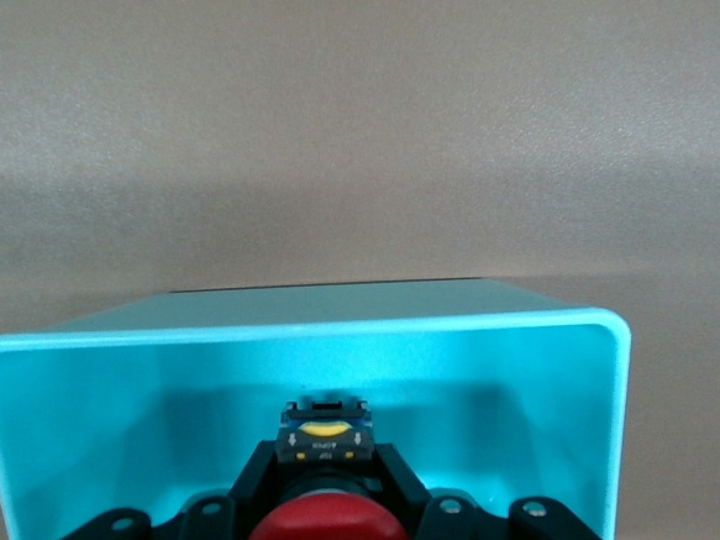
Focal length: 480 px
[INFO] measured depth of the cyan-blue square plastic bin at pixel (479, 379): 6.9 in
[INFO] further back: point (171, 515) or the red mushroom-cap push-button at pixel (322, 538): Point (171, 515)
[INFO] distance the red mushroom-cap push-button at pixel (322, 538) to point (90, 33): 6.4 in
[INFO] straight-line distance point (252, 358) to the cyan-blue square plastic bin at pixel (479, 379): 3.3 in
